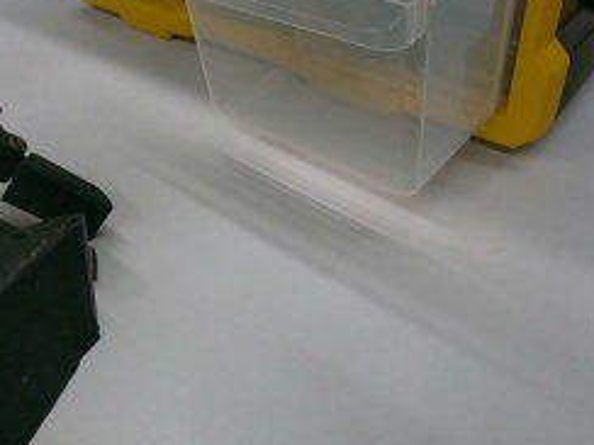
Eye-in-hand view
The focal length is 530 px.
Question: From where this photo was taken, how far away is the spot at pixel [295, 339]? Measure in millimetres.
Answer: ~187 mm

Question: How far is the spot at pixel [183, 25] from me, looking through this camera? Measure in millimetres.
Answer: ~354 mm

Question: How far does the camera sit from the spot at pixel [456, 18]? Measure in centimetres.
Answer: ~16.6 cm

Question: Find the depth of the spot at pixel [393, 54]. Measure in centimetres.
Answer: ~16.6 cm

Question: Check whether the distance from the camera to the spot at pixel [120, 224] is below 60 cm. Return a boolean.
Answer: True

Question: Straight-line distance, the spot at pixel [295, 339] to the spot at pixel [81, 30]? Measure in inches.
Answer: ~13.3 in

